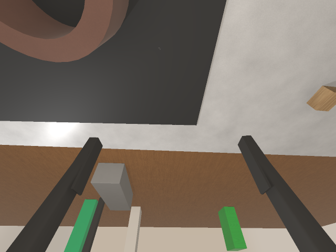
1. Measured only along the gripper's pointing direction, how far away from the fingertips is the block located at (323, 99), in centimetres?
8.0 cm along the approach axis.
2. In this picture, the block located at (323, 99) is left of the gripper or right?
Right.
